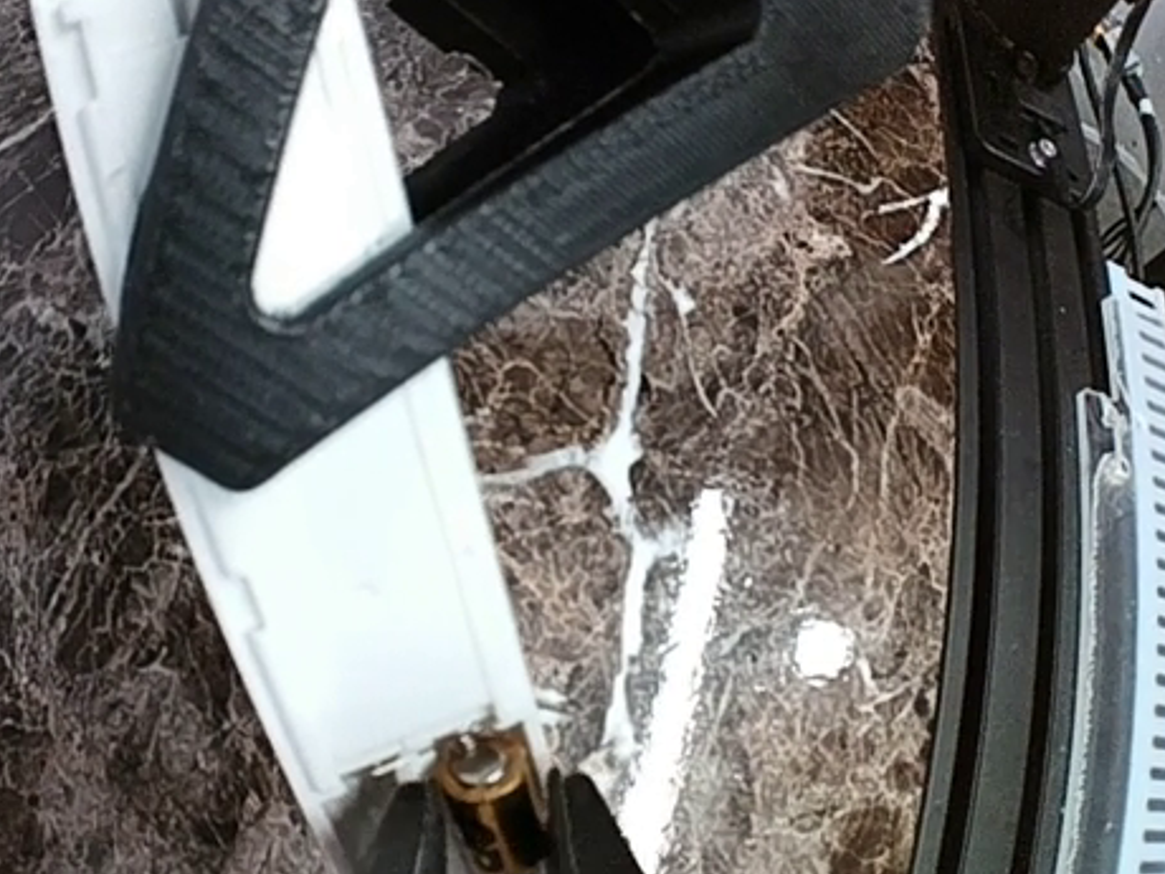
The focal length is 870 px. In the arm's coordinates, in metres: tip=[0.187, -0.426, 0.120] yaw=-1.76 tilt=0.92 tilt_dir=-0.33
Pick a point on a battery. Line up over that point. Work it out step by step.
Battery: pixel (484, 776)
Going straight down, the gripper lands at: (416, 793)
Offset right in the picture ≈ -0.003 m
Offset up in the picture ≈ 0.005 m
Picture right, in the arm's axes = (cos(yaw), sin(yaw)) = (cos(-1.76), sin(-1.76)) = (-0.188, -0.982)
Picture up, in the arm's axes = (-sin(yaw), cos(yaw)) = (0.982, -0.188)
Move = offset right * picture right + offset up * picture up = -0.003 * (-0.188, -0.982) + 0.005 * (0.982, -0.188) = (0.005, 0.002) m
New position = tip + move = (0.187, -0.426) + (0.005, 0.002) = (0.192, -0.424) m
Length of the move = sqrt(0.005^2 + 0.002^2) = 0.005 m
Lined up before moving (within 0.02 m)? 0.005 < 0.02, so yes
